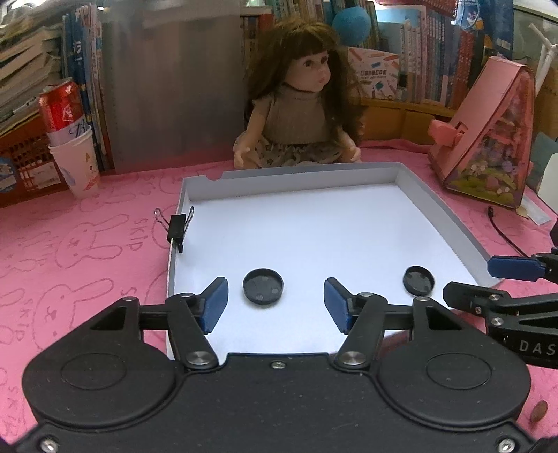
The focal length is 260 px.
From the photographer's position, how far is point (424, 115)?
0.460 m

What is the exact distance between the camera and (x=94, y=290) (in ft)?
0.666

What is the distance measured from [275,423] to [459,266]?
28.9 cm

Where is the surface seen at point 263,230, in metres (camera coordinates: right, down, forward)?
(-0.015, 0.011, 0.279)

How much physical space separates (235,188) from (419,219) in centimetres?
23.9

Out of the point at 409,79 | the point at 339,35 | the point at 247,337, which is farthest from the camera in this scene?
the point at 409,79

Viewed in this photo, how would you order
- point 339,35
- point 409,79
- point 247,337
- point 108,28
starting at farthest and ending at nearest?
point 409,79
point 339,35
point 108,28
point 247,337

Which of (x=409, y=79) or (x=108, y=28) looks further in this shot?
(x=409, y=79)

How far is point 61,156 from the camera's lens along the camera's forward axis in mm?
269

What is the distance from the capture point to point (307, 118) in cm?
34.9

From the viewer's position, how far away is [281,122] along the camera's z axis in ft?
1.159

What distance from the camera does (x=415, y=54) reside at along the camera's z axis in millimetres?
398

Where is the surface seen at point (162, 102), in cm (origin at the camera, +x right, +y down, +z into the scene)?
(-18.4, -18.6, 35.6)

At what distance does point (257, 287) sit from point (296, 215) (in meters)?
0.111

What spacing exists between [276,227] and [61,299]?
9.84 inches

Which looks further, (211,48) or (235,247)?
(211,48)

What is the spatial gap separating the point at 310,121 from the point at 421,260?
0.238m

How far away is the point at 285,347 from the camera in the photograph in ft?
0.588

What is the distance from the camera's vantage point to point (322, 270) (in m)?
0.238

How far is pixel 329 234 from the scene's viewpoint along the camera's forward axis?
277 millimetres

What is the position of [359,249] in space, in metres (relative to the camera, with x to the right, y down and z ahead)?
(0.085, 0.031, 0.260)

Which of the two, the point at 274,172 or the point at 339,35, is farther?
the point at 339,35

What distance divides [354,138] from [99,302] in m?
0.405
